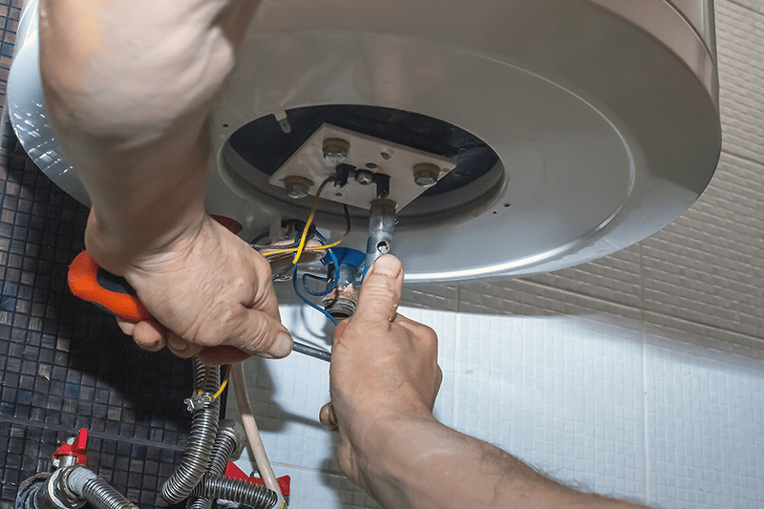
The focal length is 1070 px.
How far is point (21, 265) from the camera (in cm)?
83.5
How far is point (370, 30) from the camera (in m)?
0.592
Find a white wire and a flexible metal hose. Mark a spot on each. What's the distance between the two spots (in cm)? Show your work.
White wire: at (253, 431), depth: about 86.8 cm
Flexible metal hose: at (196, 439), depth: about 80.3 cm
Offset across the image: about 3.6 cm
Depth offset = 86.8 - 80.3 = 6.5 cm
Distance = sqrt(offset across the image^2 + depth offset^2) = sqrt(3.6^2 + 6.5^2) = 7.4 cm
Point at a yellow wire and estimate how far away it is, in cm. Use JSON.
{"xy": [309, 221], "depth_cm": 77.4}
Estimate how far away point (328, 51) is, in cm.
60.9
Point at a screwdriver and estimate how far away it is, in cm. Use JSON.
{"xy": [128, 299], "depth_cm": 68.6}
